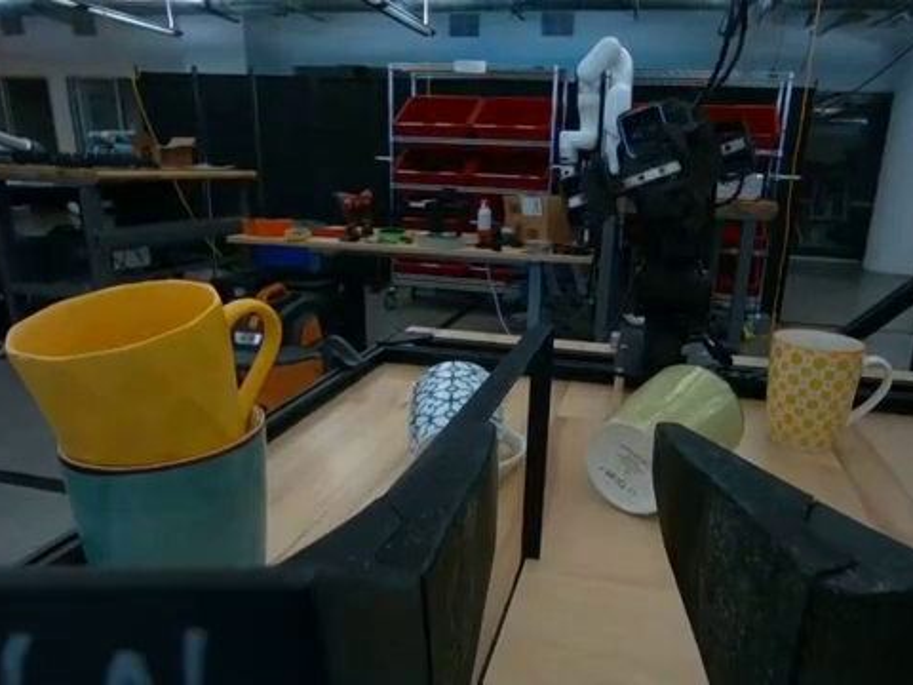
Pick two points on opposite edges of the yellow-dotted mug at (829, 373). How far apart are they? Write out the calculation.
True span ~ 11.4 cm
Edges: (824, 447), (833, 334)
Span in the image = sqrt((833 - 824)**2 + (447 - 334)**2) = 113 px
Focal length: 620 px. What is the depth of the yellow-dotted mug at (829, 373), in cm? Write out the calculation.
Distance from the camera = focal length * true span / span in the image = 620 * 11.4 / 113 = 62.5 cm
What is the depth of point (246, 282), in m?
3.522
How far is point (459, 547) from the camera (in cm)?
7.1
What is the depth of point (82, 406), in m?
0.265
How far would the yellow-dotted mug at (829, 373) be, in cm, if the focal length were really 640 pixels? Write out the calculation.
Distance from the camera = focal length * true span / span in the image = 640 * 11.4 / 113 = 64.6 cm
